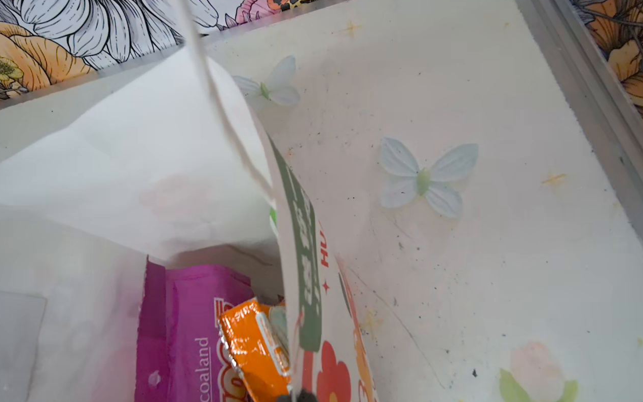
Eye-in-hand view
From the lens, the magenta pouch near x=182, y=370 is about 0.17 m away.
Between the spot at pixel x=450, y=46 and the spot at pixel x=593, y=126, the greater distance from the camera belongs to the spot at pixel x=450, y=46.
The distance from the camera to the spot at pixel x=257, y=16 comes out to 0.55 m.
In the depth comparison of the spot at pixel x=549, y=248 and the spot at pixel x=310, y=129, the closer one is the spot at pixel x=549, y=248.
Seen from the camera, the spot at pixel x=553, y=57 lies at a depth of 0.45 m.
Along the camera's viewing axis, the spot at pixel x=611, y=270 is 0.33 m out.
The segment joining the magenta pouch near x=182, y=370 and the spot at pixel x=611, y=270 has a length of 0.37 m.
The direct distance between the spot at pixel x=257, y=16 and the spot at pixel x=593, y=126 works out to 0.47 m.
